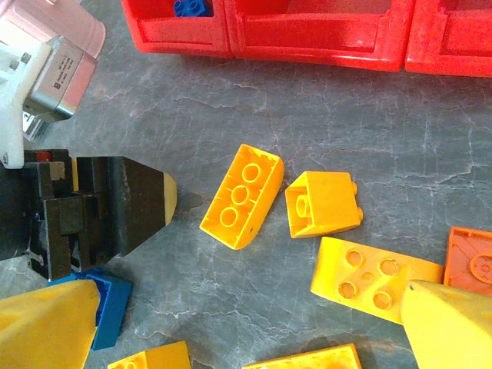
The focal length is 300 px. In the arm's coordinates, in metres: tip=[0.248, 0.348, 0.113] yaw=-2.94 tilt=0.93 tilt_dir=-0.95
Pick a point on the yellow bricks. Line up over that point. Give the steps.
Yellow bricks: pixel (242, 196)
Spot straight below the gripper: (321, 295)
Offset right in the image ≈ -0.047 m
Offset up in the image ≈ 0.063 m
Image right, in the arm's axes = (cos(yaw), sin(yaw)) = (cos(-2.94), sin(-2.94)) = (-0.980, -0.200)
Image up, in the arm's axes = (-sin(yaw), cos(yaw)) = (0.200, -0.980)
Move = offset right · image right + offset up · image up = -0.047 · (-0.980, -0.200) + 0.063 · (0.200, -0.980) = (0.059, -0.052) m
Target = tip + move = (0.248, 0.348) + (0.059, -0.052) = (0.307, 0.296) m
Distance to move = √(0.059² + (-0.052)²) = 0.079 m
Lined up before moving (within 0.02 m)? 0.079 ≥ 0.02, so no
